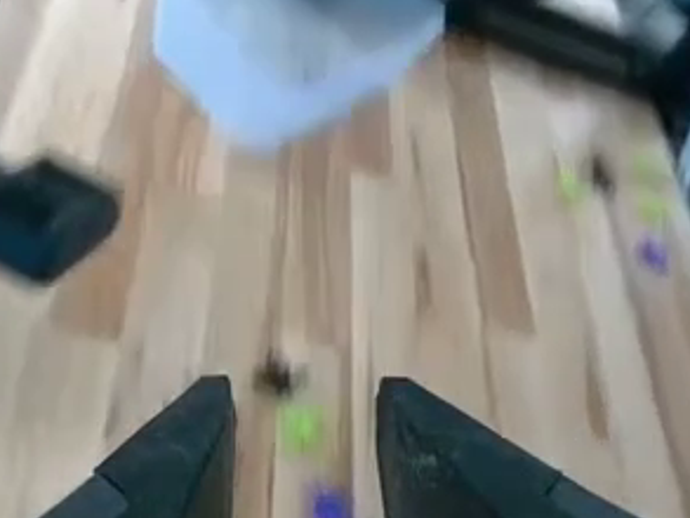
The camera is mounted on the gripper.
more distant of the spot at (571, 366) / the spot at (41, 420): The spot at (571, 366)
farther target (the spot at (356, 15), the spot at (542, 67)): The spot at (542, 67)
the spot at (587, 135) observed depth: 69 cm
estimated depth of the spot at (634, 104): 76 cm
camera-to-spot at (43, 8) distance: 50 cm
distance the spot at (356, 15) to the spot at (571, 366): 31 cm
